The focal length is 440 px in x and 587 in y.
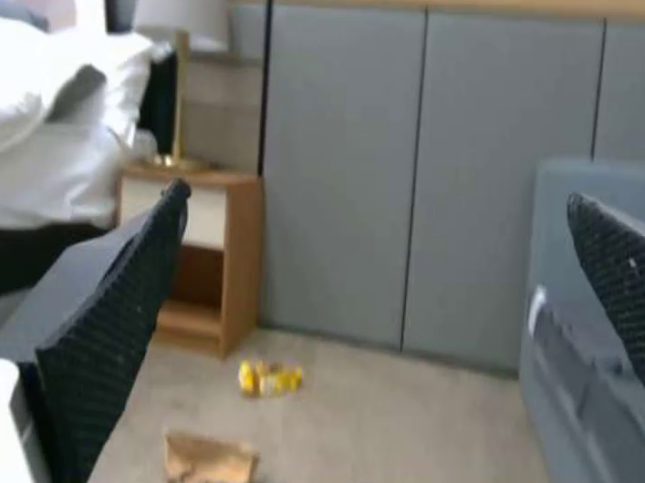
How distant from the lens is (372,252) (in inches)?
61.65

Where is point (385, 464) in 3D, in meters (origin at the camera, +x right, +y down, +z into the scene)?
(0.148, 0.391, 1.053)

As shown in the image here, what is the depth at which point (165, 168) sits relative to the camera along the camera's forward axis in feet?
4.69

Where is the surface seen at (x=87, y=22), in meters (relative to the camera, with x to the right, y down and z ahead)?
(-0.877, -0.615, 1.678)

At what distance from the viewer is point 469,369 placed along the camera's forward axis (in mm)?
1536

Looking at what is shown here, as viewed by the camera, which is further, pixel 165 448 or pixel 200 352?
pixel 200 352

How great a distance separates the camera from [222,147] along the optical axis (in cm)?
165.6

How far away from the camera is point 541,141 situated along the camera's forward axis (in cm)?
137.3

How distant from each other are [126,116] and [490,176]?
1220mm

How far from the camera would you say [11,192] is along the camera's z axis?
3.748ft

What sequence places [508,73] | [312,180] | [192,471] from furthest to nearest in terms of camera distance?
[312,180], [508,73], [192,471]

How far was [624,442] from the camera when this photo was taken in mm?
589

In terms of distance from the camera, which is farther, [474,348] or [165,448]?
[474,348]

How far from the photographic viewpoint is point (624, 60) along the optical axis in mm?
1280

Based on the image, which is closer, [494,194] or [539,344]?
[539,344]

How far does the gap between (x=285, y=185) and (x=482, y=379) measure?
843 mm

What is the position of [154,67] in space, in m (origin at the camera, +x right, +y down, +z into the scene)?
(-0.618, -0.481, 1.658)

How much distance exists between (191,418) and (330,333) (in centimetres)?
60.5

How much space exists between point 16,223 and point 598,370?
1.31m

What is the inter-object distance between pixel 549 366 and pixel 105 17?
1694mm

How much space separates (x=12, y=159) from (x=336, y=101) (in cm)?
93.0

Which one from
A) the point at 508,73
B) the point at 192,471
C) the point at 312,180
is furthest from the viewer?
the point at 312,180

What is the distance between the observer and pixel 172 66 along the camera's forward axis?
5.425 ft
